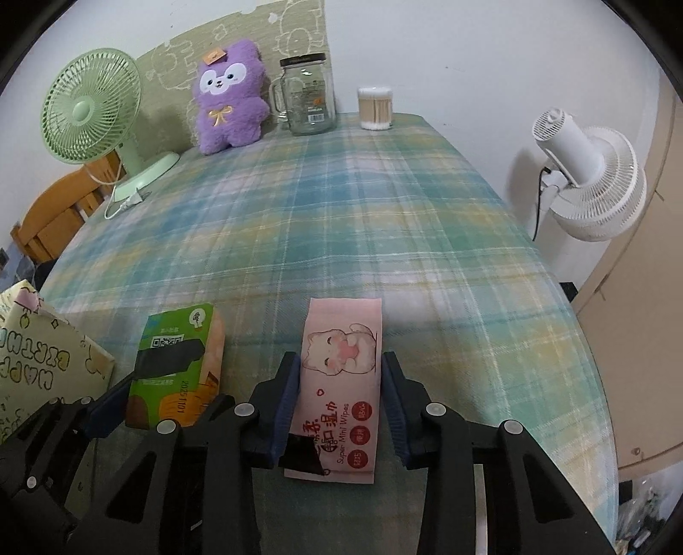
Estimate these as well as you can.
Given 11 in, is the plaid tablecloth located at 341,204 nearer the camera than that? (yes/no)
yes
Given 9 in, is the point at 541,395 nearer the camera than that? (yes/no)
yes
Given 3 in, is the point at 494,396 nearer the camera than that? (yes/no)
no
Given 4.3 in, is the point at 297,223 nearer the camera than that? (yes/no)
no
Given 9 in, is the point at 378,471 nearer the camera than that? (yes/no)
yes
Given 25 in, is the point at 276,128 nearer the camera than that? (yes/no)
yes
